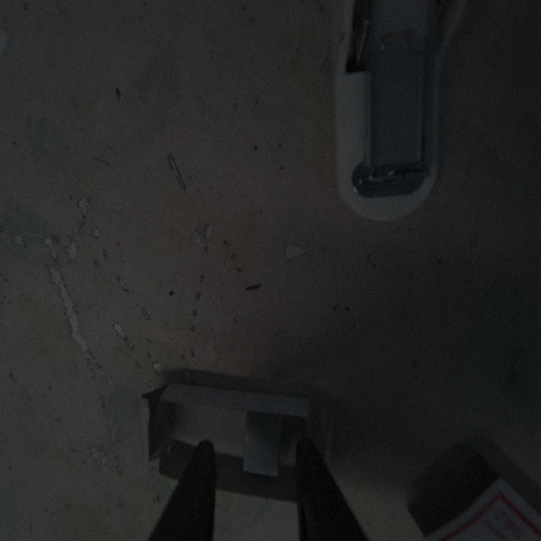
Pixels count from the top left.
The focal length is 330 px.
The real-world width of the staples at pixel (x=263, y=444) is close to 1.2 centimetres.
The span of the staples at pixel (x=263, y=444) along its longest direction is 2.1 centimetres.
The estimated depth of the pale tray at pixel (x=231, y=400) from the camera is 11.4 centimetres.
